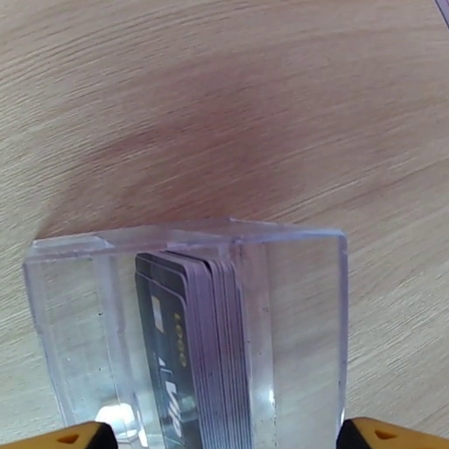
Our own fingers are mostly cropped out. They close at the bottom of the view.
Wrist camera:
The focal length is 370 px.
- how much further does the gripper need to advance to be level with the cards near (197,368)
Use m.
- Roughly 0.015 meters.
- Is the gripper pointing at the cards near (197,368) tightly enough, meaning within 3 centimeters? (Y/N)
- Y.
